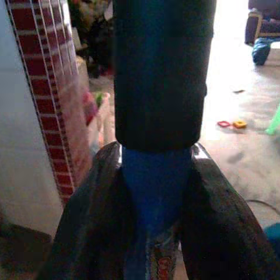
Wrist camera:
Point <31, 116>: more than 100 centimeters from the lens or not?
nope
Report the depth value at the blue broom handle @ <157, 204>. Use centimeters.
6.9 centimeters or so.
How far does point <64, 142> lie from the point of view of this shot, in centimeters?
Looks like 61.8 centimeters.
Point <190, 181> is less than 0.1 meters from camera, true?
yep
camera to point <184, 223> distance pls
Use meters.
0.073 meters, roughly.
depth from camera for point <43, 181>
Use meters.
Roughly 0.724 meters.
